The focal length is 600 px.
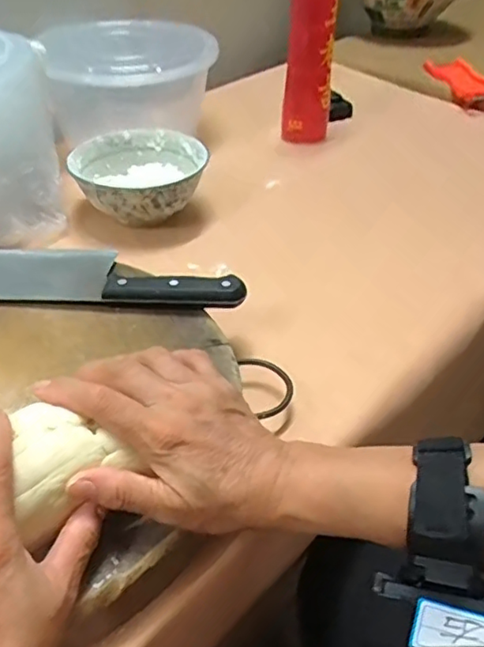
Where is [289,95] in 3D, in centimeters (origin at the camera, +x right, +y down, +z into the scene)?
(6.2, -30.2, 84.2)

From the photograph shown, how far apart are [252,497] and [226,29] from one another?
1.324 m

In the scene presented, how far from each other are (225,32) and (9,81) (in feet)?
3.094

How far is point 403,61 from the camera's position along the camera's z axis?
3.400 ft

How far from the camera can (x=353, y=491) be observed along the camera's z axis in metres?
0.300

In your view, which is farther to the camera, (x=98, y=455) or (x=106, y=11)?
(x=106, y=11)

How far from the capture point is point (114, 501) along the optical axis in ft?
0.964

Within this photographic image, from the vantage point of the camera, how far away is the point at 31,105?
621 mm

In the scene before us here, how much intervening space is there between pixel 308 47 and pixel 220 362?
0.526 meters

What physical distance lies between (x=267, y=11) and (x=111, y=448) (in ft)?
4.118

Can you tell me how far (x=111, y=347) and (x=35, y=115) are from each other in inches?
12.26

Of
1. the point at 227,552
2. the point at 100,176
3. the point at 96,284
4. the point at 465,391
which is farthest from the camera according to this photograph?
the point at 465,391

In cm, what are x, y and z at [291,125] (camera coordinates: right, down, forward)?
(6.7, -26.6, 85.1)

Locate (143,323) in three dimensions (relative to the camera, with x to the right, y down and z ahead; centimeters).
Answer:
(-7.7, 0.0, 46.5)

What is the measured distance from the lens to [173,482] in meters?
0.302

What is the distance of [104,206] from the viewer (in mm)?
631

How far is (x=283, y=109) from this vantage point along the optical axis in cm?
85.5

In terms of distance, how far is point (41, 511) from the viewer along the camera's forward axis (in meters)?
0.288

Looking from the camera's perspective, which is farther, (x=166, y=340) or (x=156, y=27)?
(x=156, y=27)

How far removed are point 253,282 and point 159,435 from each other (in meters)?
0.367

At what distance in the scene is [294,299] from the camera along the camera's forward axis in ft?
2.135

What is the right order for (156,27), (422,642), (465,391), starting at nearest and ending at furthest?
(422,642) → (156,27) → (465,391)

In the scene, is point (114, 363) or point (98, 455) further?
point (114, 363)
